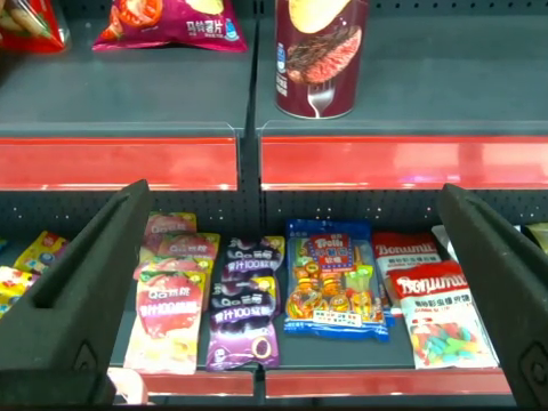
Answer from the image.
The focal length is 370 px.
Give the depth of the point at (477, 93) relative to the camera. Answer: Somewhere near 0.311 m.
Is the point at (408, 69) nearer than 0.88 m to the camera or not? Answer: yep
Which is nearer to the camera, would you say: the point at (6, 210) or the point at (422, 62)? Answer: The point at (422, 62), it seems.
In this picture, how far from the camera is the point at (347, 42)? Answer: It's 0.247 m away.
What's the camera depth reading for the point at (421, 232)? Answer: The camera is 0.739 m from the point at (421, 232).
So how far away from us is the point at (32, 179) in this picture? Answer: 0.282 m.
